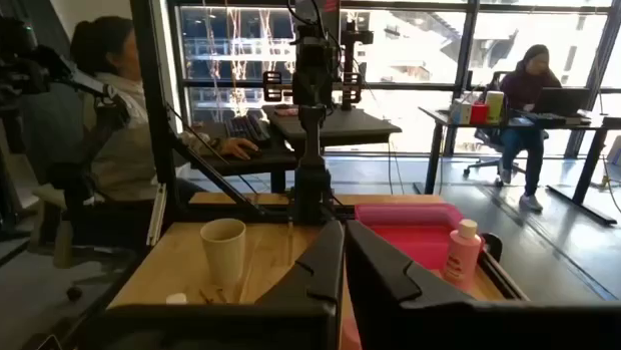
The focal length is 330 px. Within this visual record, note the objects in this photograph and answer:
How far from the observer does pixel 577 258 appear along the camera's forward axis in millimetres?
2064

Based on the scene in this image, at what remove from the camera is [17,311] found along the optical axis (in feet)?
5.086

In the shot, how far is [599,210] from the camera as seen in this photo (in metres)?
2.626

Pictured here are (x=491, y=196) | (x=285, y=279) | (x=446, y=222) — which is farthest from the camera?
(x=491, y=196)

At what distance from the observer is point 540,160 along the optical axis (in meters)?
2.688

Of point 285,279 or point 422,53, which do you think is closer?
point 285,279

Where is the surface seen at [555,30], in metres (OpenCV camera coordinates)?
(2.518, -1.484, 3.289)

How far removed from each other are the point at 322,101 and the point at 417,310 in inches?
23.08

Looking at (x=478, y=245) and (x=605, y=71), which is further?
(x=605, y=71)

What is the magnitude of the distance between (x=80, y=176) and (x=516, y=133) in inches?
121.50

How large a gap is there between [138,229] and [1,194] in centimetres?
230.9

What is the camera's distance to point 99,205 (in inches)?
34.35

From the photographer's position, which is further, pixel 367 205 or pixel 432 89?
pixel 432 89

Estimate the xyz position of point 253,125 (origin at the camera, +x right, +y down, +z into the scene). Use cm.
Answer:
(-23.7, -20.6, 137.6)

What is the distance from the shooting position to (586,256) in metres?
2.087

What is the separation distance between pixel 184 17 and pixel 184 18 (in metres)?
0.010

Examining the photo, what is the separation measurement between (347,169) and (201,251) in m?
2.695

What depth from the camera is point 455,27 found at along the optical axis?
332.1 centimetres

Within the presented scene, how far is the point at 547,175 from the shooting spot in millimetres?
3268

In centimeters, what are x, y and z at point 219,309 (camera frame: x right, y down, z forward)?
(-1.0, 1.5, 3.5)

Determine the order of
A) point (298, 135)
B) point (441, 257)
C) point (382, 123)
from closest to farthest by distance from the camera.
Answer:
point (441, 257)
point (298, 135)
point (382, 123)

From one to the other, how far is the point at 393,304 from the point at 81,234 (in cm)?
101.9

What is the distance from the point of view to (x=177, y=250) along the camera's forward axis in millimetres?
723
